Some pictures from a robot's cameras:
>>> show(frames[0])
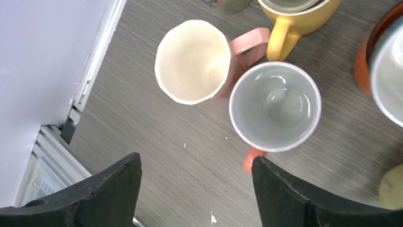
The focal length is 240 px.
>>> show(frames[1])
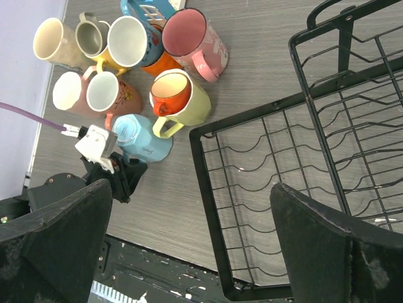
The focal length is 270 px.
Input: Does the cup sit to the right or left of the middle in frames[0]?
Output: Right.
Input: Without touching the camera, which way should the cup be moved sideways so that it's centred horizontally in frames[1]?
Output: Right.
